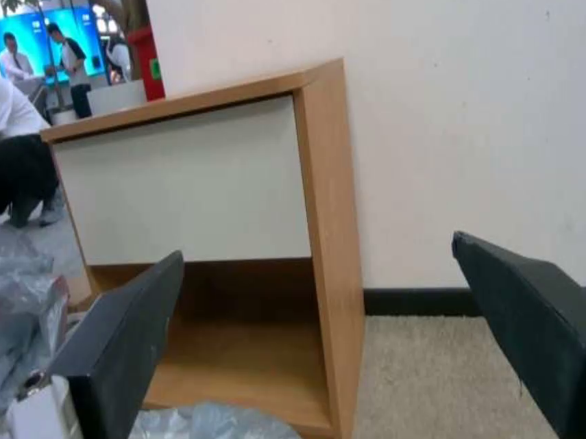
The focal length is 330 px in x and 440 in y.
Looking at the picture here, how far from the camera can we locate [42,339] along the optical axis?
81.9 centimetres

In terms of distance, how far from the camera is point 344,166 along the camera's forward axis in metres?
0.61

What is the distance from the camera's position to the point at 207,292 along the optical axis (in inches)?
32.89

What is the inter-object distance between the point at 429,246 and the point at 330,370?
0.37m

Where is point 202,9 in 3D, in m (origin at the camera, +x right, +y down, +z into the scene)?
(-0.190, -0.332, 0.698)

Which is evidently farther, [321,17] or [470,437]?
[321,17]

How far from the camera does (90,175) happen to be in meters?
0.47

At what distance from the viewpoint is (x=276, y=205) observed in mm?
413

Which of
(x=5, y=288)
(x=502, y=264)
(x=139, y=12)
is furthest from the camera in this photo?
(x=139, y=12)

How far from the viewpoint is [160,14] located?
724mm

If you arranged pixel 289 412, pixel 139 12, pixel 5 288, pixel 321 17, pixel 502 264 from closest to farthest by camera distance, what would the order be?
pixel 502 264
pixel 289 412
pixel 321 17
pixel 5 288
pixel 139 12

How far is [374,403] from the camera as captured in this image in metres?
0.62

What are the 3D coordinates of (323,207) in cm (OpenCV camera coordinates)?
(3.9, -1.2, 43.5)

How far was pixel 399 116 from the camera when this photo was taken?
2.164 ft

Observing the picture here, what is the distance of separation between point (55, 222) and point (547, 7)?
2285 millimetres

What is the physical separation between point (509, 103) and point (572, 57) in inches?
4.05

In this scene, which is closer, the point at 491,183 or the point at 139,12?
the point at 491,183

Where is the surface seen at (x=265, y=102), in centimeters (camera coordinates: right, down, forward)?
(-3.1, -9.9, 37.6)

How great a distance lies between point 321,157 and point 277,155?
0.225ft

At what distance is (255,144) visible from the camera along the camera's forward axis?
15.57 inches

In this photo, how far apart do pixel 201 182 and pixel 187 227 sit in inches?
2.30

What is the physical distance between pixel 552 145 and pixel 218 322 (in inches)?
28.10
